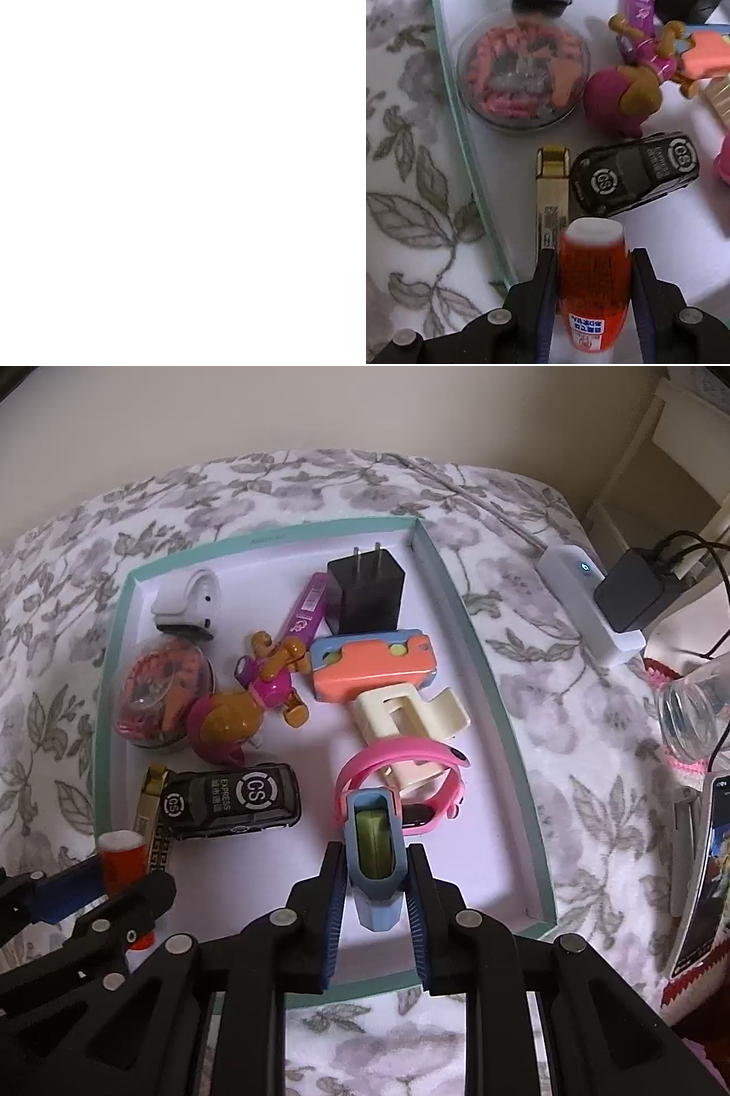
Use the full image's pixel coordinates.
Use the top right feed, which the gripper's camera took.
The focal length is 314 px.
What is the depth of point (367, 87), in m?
0.16
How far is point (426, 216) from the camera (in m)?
0.15
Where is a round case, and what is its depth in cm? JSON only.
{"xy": [523, 73], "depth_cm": 15.1}
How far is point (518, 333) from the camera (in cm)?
7.6
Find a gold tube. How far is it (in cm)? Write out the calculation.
Location: (551, 195)
Opposite edges: (536, 203), (569, 202)
Apparent size = √((569 − 536)² + (203 − 202)²) = 33 px
True size ≈ 1.5 cm
Distance = focal length × true size / apparent size = 314 × 1.5 / 33 = 14.3 cm
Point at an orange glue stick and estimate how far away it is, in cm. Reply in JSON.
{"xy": [593, 277], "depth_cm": 10.7}
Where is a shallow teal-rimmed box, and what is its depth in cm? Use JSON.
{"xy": [460, 114], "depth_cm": 14.5}
